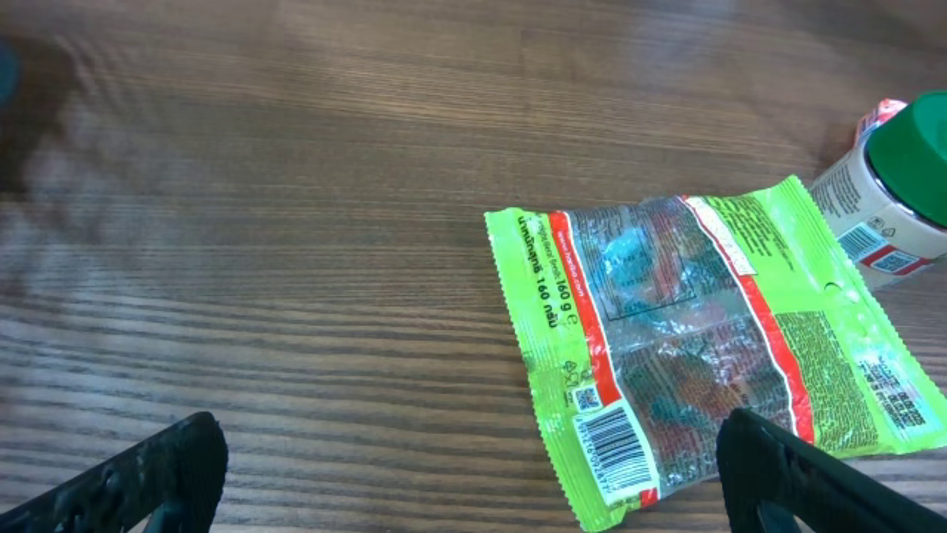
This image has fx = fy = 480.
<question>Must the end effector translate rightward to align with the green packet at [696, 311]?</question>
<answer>yes</answer>
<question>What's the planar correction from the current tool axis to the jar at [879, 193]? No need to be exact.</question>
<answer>right: 185 mm, then up: 7 mm</answer>
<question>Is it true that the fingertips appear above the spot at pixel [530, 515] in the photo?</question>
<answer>yes</answer>
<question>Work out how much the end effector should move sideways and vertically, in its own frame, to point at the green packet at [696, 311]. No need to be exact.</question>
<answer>right: 98 mm, then down: 38 mm</answer>
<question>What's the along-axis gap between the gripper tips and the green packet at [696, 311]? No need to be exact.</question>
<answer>110 mm</answer>
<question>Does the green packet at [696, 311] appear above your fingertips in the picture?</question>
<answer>yes</answer>
